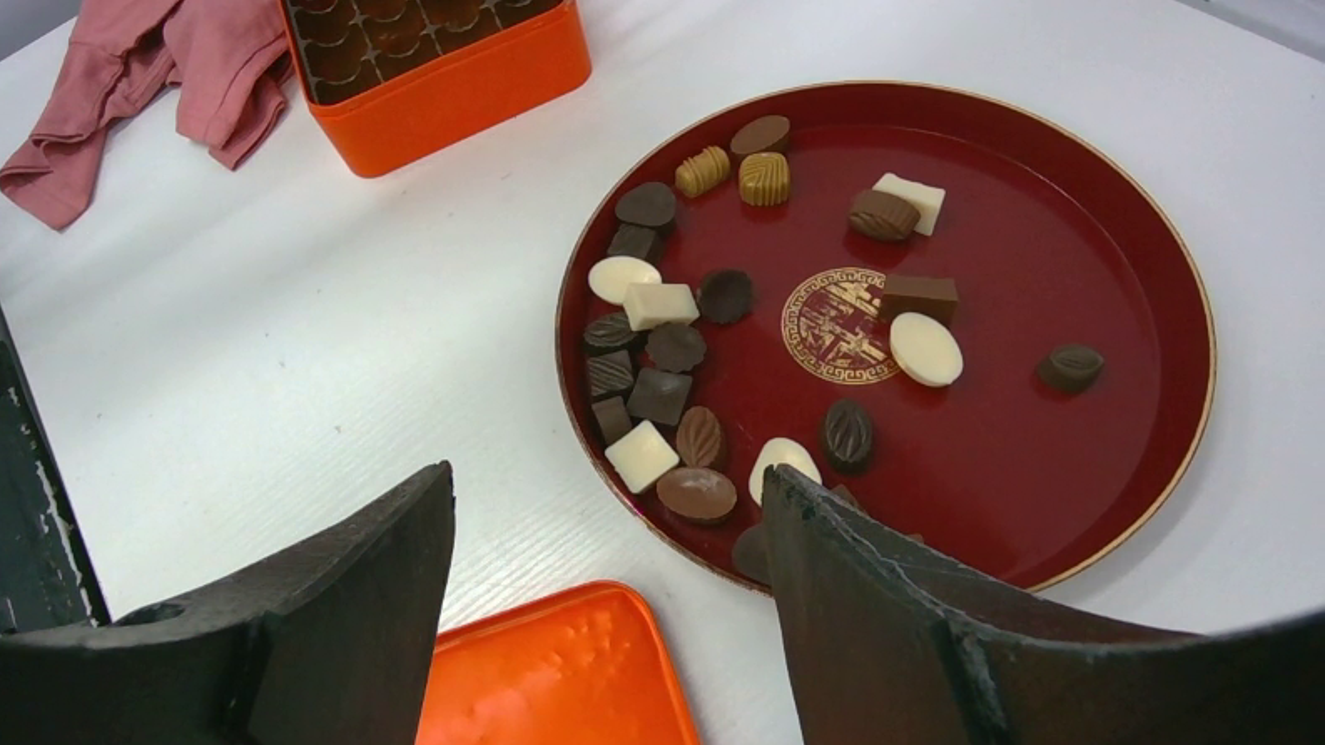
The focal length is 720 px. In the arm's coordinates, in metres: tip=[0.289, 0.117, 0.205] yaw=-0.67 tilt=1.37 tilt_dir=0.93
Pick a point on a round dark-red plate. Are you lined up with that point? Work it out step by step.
Round dark-red plate: pixel (1078, 246)
Where the gripper would land if lowered straight down: (683, 635)
Offset right in the image: about 0.212 m
Offset up in the image: about 0.185 m
Image right, in the arm's axes = (cos(yaw), sin(yaw)) = (cos(-0.67), sin(-0.67)) = (0.784, -0.621)
Image up, in the arm's axes = (-sin(yaw), cos(yaw)) = (0.621, 0.784)
Move = offset right * image right + offset up * image up = 0.212 * (0.784, -0.621) + 0.185 * (0.621, 0.784) = (0.281, 0.013) m
Goal = tip + move = (0.289, 0.117) + (0.281, 0.013) = (0.570, 0.130) m
Length of the move = sqrt(0.281^2 + 0.013^2) = 0.281 m
Lined up (within 0.02 m)? 0.281 >= 0.02, so no
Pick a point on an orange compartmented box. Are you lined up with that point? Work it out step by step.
Orange compartmented box: pixel (443, 86)
Where the gripper would land if lowered straight down: (683, 635)
Offset right in the image: about -0.131 m
Offset up in the image: about 0.328 m
Image right, in the arm's axes = (cos(yaw), sin(yaw)) = (cos(-0.67), sin(-0.67)) = (0.784, -0.621)
Image up, in the arm's axes = (-sin(yaw), cos(yaw)) = (0.621, 0.784)
Move = offset right * image right + offset up * image up = -0.131 * (0.784, -0.621) + 0.328 * (0.621, 0.784) = (0.101, 0.339) m
Goal = tip + move = (0.289, 0.117) + (0.101, 0.339) = (0.390, 0.456) m
Length of the move = sqrt(0.101^2 + 0.339^2) = 0.354 m
Lined up (within 0.02 m)? 0.354 >= 0.02, so no
